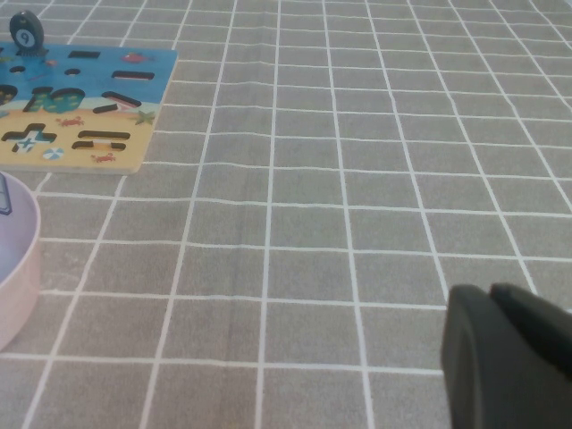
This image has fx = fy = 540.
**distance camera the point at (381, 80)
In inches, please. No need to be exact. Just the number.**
19

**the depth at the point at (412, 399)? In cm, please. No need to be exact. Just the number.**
24

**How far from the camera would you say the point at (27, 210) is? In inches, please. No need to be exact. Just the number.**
11

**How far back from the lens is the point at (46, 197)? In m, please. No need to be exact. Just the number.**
0.35

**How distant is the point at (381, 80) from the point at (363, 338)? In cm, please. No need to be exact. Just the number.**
28

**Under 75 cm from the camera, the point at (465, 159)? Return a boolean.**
true

